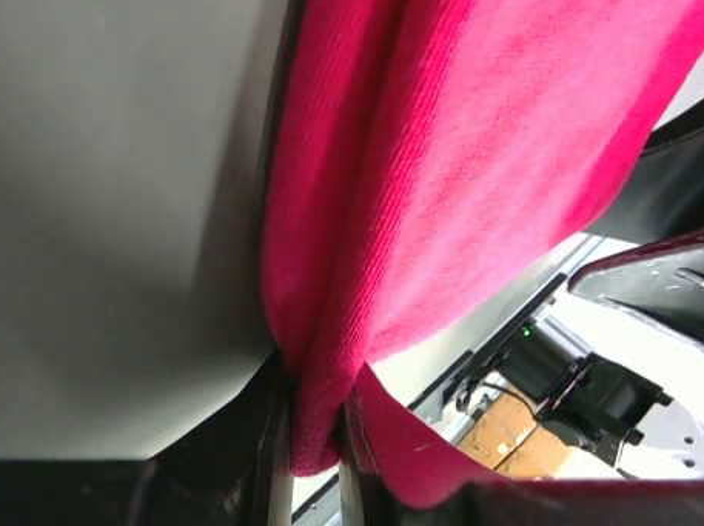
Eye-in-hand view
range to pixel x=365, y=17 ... 3.2 in.
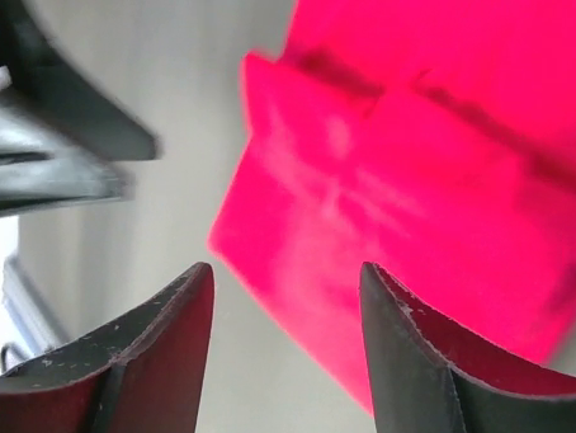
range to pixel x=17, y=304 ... 29.9 in.
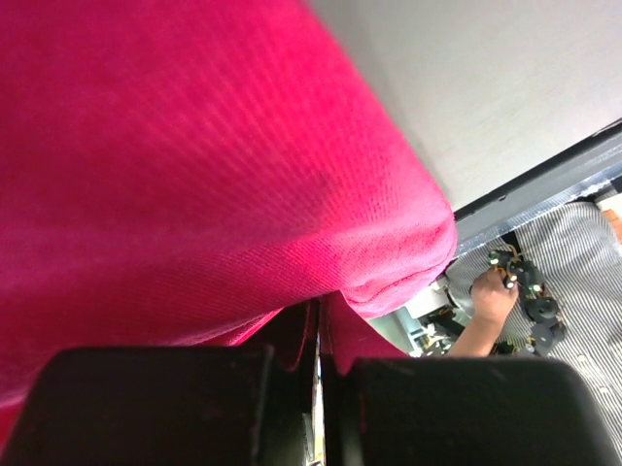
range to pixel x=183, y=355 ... 1.4 in.
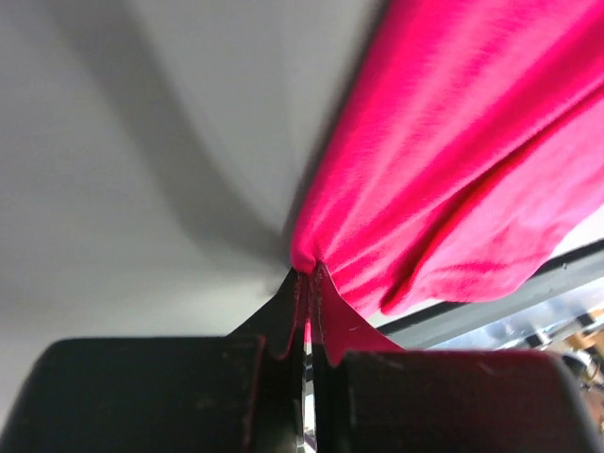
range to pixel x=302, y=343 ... 3.2 in.
